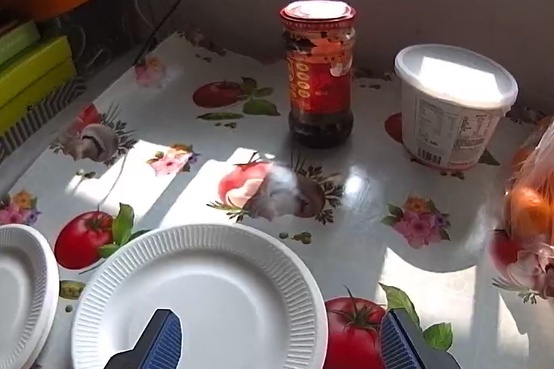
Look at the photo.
> How much jaw opening does the red-labelled jar require? Roughly is fine.
57 mm.
> What's the camera's distance to the red-labelled jar? Roughly is fine.
288 mm.
